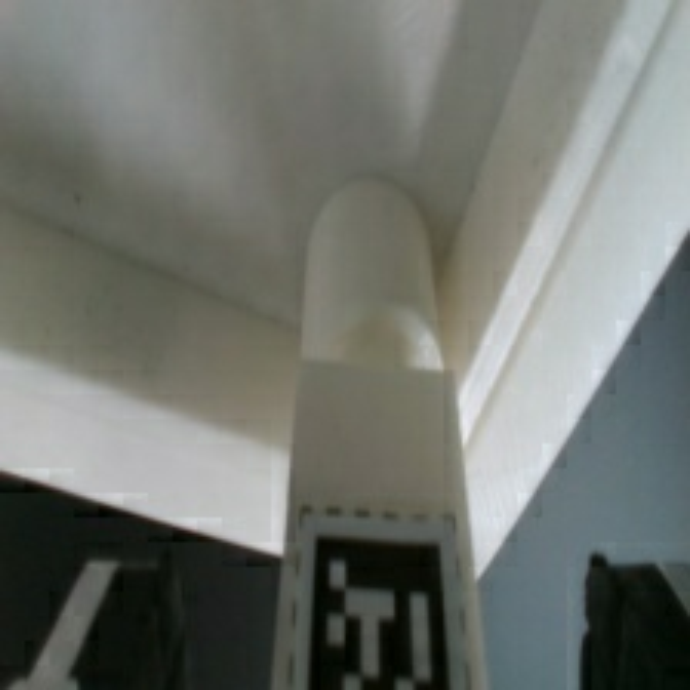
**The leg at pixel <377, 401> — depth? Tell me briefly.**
Looks like 0.091 m.

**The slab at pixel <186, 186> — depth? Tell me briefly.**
Looks like 0.119 m.

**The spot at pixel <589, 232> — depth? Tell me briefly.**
Looks like 0.091 m.

